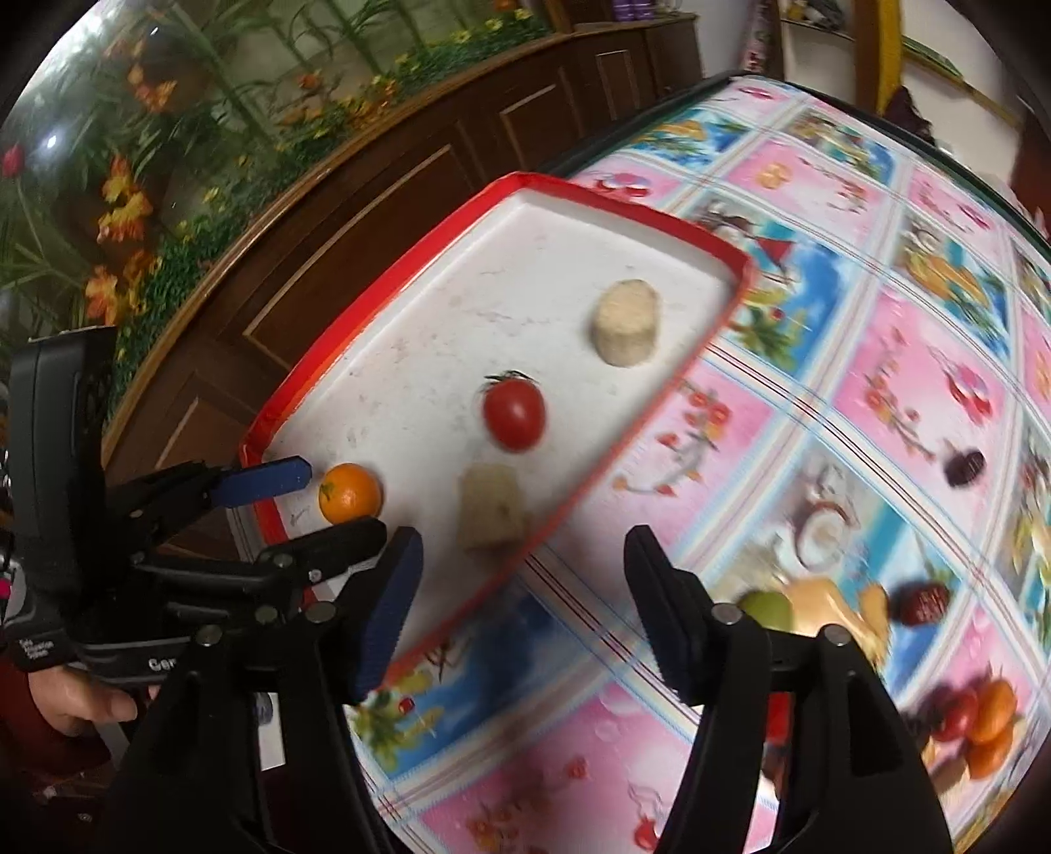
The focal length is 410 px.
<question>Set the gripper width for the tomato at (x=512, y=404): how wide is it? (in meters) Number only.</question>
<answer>0.029</answer>
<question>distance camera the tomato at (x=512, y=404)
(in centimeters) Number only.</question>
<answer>18.1</answer>
